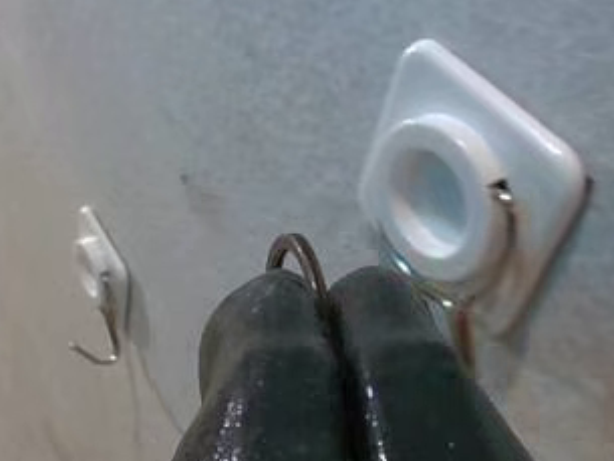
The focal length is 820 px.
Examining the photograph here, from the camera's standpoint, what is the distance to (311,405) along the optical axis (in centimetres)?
6.7

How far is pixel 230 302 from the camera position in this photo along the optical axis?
0.317 ft

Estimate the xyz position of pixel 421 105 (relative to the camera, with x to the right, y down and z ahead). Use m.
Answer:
(0.019, -0.021, 0.140)

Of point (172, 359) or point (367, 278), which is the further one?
point (172, 359)

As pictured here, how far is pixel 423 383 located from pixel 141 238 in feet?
0.754

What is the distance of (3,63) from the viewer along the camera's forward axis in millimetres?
371

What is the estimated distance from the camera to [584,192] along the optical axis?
12.2 centimetres

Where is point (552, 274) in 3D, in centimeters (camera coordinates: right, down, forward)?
(3.9, 0.7, 13.2)

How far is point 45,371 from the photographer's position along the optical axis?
513 millimetres

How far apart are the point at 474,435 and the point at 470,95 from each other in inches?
3.05

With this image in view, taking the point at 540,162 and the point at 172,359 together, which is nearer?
the point at 540,162

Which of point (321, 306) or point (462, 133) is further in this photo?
point (462, 133)

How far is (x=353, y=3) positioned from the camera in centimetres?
15.1

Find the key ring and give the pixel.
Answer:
(300, 254)

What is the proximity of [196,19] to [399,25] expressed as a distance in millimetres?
77

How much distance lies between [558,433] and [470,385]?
0.075m

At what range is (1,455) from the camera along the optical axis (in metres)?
0.789

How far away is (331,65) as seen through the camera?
16.3 centimetres
